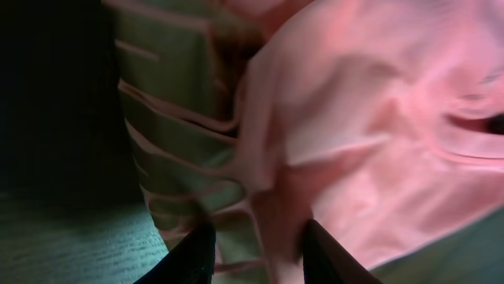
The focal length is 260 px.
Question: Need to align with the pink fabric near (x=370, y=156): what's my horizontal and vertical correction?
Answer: 5.8 cm right, then 1.1 cm up

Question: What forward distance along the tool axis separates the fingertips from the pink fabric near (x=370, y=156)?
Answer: 3.8 cm

